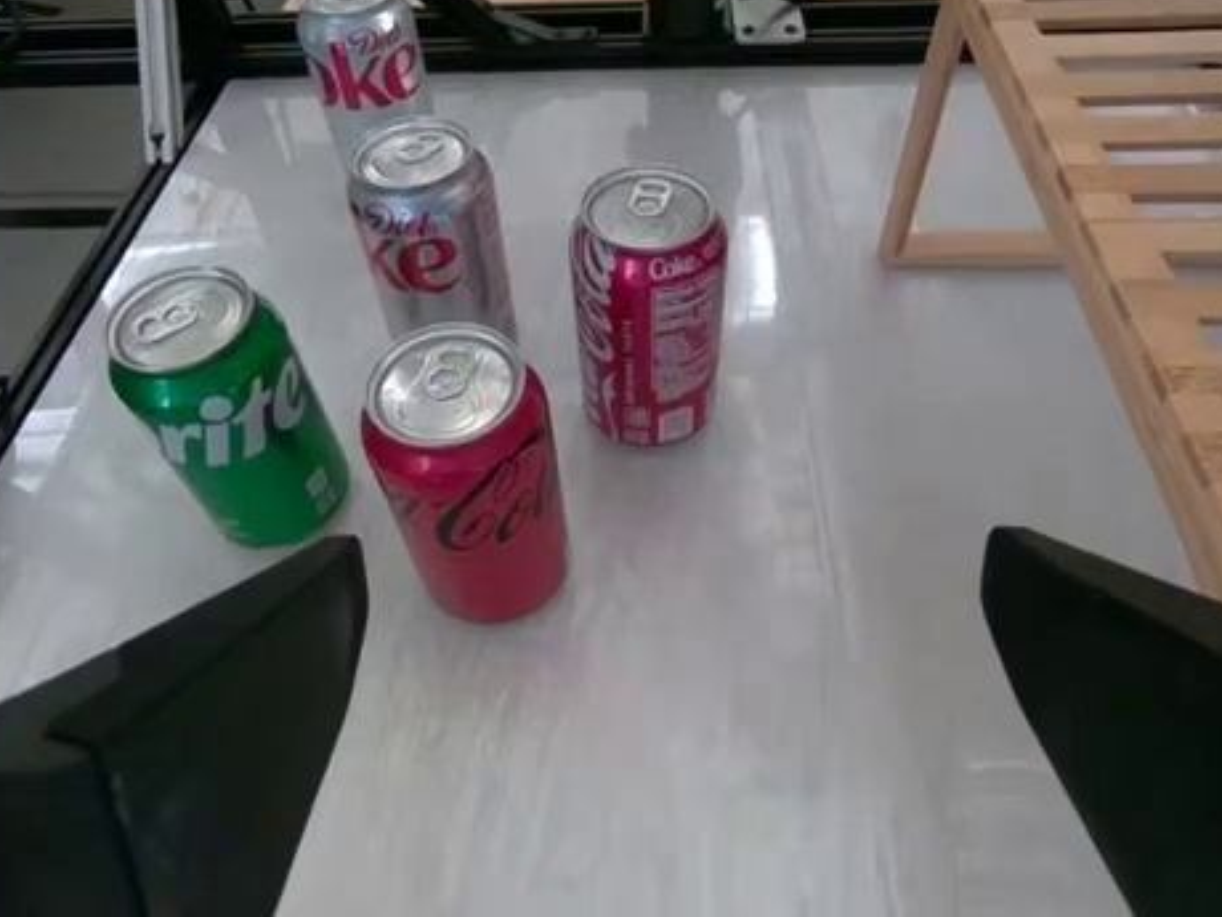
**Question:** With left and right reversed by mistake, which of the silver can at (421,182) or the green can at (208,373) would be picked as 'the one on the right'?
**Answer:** the green can

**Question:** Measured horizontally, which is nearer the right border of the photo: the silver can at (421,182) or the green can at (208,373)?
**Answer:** the silver can

